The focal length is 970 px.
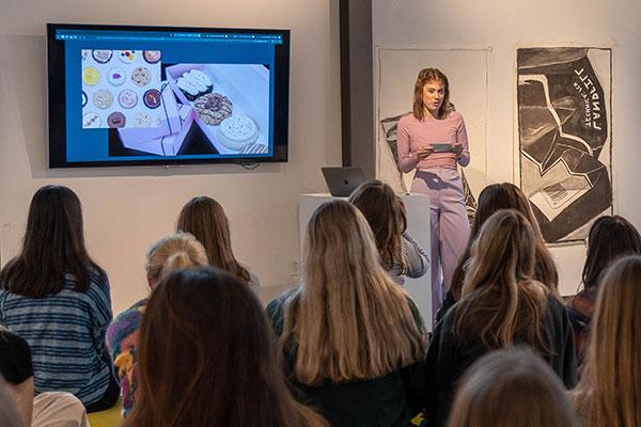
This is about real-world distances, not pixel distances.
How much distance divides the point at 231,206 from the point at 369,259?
4.28 metres

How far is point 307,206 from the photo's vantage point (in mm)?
6738

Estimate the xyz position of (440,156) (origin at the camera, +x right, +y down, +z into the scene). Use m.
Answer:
(0.83, -0.39, 6.65)

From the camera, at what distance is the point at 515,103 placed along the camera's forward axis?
296 inches

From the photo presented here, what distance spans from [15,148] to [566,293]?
171 inches

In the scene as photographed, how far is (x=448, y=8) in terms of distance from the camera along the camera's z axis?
23.8 ft

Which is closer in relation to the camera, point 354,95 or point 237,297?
point 237,297

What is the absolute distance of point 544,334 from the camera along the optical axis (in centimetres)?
292

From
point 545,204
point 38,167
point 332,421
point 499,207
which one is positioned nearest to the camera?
point 332,421

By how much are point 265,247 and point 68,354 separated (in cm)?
325

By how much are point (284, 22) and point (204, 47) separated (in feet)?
2.25

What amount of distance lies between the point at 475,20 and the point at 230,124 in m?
2.07

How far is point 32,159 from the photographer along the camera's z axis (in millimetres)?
6449

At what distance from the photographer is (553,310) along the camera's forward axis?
9.70ft

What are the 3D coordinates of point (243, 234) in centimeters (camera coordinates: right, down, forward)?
(-56, 15, 704)

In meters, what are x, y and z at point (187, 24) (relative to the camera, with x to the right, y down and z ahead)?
(-0.93, -1.33, 6.79)

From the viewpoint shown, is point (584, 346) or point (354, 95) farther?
point (354, 95)

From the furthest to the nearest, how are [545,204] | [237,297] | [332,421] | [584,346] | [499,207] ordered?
1. [545,204]
2. [499,207]
3. [584,346]
4. [332,421]
5. [237,297]

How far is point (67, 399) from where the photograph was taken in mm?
2535

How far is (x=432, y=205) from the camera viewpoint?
6691 millimetres

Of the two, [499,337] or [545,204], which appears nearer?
[499,337]

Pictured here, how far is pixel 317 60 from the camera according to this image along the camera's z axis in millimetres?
7176

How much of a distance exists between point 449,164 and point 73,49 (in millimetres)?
2643
